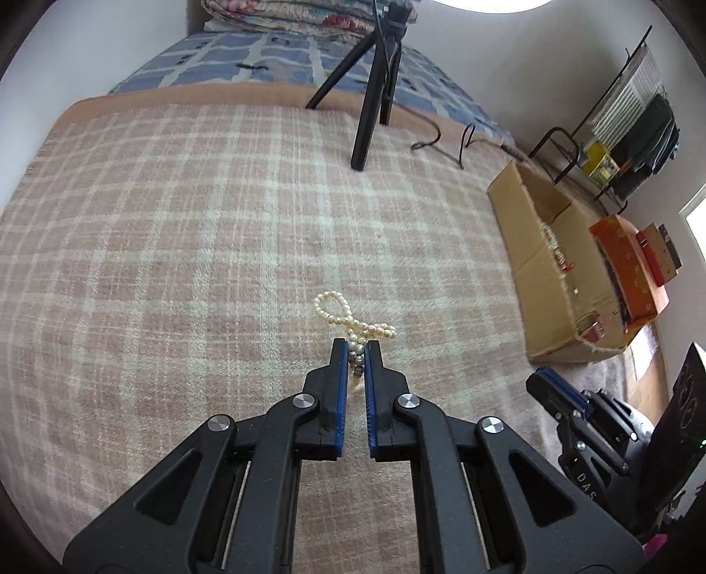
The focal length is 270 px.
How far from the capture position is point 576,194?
1666 mm

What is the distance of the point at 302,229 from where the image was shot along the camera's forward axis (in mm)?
216

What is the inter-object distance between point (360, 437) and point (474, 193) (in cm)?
32.5

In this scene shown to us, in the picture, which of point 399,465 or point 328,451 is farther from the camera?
point 399,465

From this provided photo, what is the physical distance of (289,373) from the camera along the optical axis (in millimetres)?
160

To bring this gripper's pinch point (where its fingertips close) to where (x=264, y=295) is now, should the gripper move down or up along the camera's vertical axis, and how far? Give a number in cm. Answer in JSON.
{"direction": "up", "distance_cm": 2.4}

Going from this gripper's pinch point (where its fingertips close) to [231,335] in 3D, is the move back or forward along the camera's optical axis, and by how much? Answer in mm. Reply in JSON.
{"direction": "forward", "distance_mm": 29}

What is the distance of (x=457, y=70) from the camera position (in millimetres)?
1194

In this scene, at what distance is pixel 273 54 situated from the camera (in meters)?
0.451

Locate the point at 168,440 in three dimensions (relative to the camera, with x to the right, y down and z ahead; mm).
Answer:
(-111, 97, 113)

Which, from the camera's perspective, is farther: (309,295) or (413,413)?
(309,295)

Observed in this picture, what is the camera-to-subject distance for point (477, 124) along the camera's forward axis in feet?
1.846

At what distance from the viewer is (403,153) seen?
1.057 feet

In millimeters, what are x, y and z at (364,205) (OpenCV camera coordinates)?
(10, -70, 252)

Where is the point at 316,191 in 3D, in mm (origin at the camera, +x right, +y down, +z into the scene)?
(-35, -81, 242)

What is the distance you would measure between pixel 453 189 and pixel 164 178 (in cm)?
32.9

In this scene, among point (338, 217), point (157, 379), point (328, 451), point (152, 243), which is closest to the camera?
point (328, 451)

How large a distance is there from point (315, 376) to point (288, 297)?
9.9cm

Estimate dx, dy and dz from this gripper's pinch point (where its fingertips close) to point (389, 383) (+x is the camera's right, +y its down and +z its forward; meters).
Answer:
(0.012, 0.001, -0.043)

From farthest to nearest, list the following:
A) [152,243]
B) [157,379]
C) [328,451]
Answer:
[152,243] → [157,379] → [328,451]

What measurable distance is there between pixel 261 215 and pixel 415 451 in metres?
0.202

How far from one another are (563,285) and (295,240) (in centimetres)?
23.8

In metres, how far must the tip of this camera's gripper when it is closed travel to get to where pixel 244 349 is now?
0.075

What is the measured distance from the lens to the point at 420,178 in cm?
30.4

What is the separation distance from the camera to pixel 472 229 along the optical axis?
289mm

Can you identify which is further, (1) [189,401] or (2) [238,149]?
(2) [238,149]

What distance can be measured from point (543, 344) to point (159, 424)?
31.2cm
